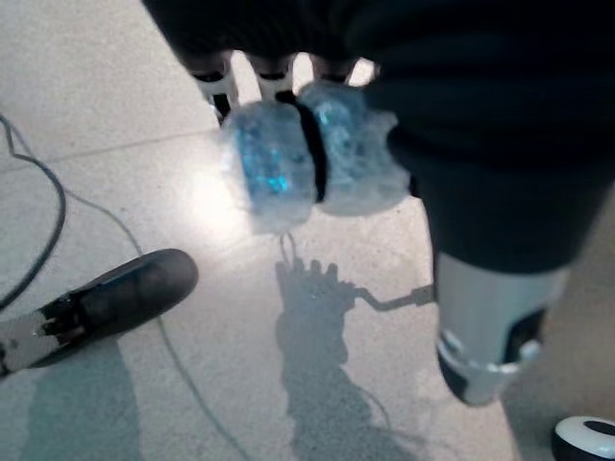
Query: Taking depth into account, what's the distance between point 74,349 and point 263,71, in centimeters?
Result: Looks like 35.4cm.
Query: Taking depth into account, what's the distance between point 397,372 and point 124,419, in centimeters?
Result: Looks like 32.4cm.
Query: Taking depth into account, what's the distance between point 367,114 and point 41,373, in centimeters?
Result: Looks like 45.7cm.
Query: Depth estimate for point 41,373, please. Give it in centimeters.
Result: I'd say 34.4cm.
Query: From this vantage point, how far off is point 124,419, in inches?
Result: Roughly 13.4in.
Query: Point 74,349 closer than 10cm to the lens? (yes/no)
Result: No
